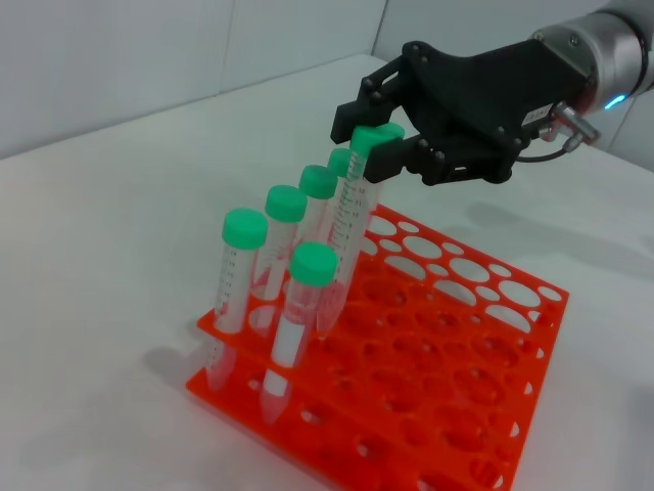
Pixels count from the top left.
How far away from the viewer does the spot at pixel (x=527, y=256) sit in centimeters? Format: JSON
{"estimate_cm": 56.1}

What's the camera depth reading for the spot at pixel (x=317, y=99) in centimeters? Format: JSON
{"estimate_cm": 75.9}

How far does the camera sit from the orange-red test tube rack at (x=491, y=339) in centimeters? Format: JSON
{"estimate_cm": 37.9}

